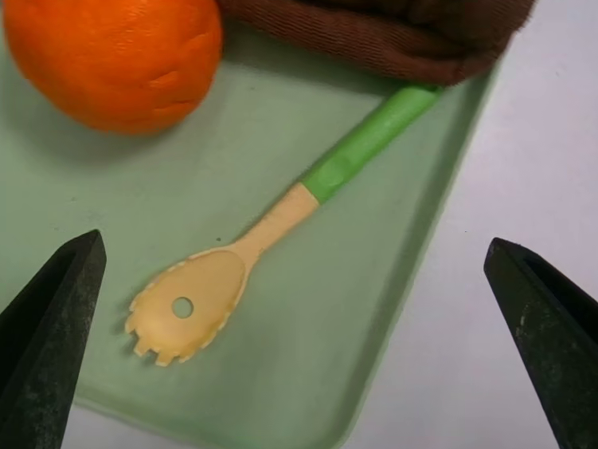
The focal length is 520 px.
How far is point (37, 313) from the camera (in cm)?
9.2
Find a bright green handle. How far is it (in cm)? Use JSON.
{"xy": [411, 101], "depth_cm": 21.9}
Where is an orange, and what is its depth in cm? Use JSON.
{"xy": [114, 37], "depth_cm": 15.8}
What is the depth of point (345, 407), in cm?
24.0
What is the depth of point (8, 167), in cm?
22.9
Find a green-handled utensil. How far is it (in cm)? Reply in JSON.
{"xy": [202, 282], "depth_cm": 22.4}
